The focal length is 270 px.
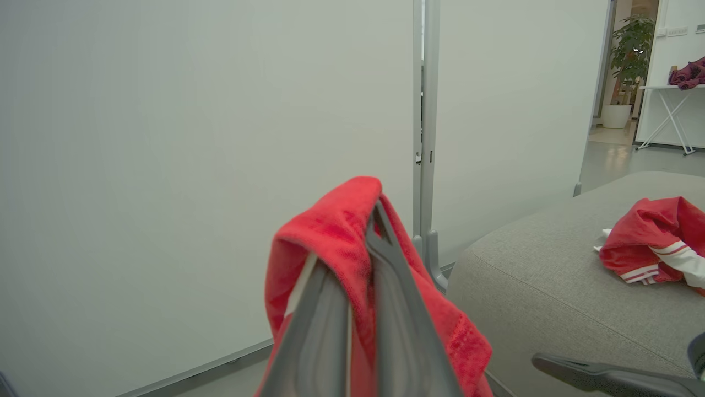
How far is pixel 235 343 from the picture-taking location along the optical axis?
0.641 meters

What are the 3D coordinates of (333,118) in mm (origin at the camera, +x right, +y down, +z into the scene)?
(-45, -164, 620)

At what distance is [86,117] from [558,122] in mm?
1436

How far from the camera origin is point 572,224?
0.588 meters

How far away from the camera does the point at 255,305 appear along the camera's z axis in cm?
64.3

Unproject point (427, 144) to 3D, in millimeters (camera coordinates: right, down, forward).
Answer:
(214, -131, 779)

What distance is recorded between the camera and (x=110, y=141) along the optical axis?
43.7 cm

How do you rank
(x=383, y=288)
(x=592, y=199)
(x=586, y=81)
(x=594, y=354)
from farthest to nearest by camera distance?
1. (x=586, y=81)
2. (x=592, y=199)
3. (x=594, y=354)
4. (x=383, y=288)

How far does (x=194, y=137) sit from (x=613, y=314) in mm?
743

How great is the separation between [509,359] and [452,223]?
1.592 feet

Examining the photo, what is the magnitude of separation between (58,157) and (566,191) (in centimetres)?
171.5

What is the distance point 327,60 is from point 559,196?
4.069 feet

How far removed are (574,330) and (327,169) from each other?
539 mm

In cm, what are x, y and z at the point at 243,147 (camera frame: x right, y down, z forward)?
(-22.2, -8.5, 54.3)

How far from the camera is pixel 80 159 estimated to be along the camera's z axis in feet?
1.387

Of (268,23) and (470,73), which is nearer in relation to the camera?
(268,23)

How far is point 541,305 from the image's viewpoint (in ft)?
1.429

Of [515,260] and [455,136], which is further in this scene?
[455,136]

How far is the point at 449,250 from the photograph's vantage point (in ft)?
3.107

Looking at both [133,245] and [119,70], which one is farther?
[133,245]

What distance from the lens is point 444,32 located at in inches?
27.79

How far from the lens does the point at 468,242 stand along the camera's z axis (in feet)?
3.236

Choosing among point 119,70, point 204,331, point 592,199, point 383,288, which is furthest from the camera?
point 592,199
